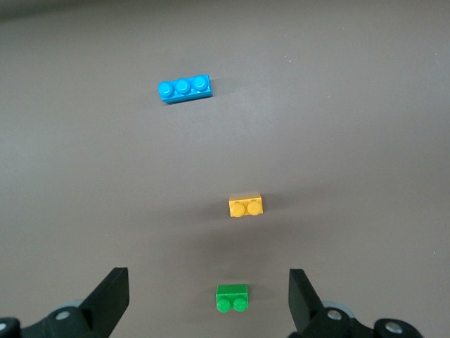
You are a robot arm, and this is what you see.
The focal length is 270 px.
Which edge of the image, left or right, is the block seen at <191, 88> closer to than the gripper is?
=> left
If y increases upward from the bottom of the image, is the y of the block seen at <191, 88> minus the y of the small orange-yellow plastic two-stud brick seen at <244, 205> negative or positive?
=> positive
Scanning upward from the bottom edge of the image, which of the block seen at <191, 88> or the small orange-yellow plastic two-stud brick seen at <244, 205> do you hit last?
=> the block
